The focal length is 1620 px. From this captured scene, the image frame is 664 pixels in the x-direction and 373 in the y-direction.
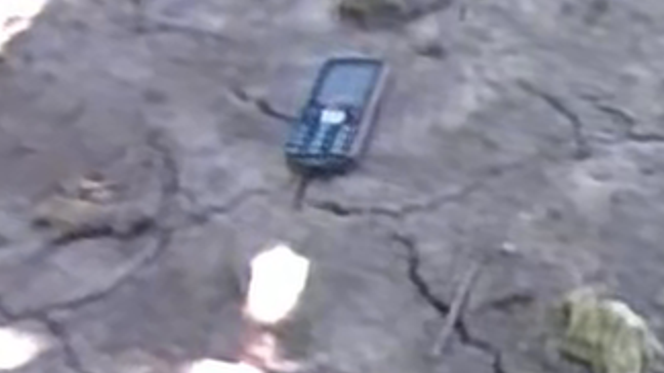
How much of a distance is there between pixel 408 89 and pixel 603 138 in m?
0.190

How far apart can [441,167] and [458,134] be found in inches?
1.89

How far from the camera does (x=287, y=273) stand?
45.59 inches

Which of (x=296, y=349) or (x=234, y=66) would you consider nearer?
(x=296, y=349)

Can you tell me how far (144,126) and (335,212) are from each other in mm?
211

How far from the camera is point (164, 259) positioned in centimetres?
121.7

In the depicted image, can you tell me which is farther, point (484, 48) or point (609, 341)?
point (484, 48)

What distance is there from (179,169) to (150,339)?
174mm

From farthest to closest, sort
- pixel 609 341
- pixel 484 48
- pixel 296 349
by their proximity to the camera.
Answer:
pixel 484 48, pixel 296 349, pixel 609 341

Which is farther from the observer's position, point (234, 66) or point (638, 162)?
point (234, 66)

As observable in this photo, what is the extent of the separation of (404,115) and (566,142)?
0.472ft

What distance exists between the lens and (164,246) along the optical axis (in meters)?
1.227

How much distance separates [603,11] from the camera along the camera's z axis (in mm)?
1318

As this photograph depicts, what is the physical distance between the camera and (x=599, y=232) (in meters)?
1.113

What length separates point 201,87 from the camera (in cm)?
136.0

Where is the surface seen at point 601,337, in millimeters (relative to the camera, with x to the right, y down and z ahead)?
(170, 95, 1007)

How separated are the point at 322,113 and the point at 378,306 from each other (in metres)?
0.209

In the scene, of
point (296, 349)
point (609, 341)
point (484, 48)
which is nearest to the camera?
point (609, 341)

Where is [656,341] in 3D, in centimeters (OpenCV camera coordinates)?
(20.6, 9.8, 101.0)

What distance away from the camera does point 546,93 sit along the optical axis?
1.255 m

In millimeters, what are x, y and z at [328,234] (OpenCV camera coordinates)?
(-2, 35, 1183)

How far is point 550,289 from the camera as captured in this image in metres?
1.076

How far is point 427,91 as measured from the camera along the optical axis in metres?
1.303
